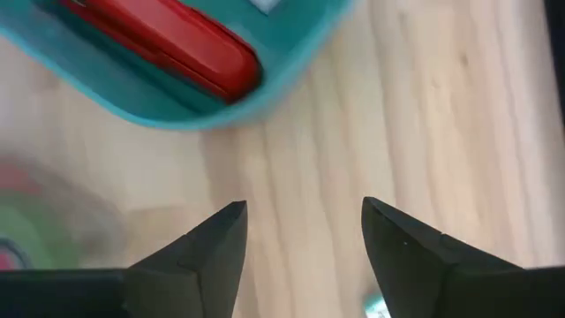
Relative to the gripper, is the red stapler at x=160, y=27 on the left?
yes

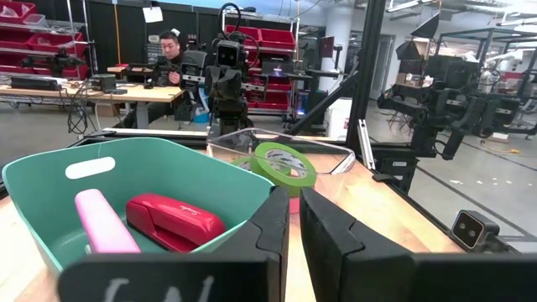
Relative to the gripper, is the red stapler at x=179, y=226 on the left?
yes

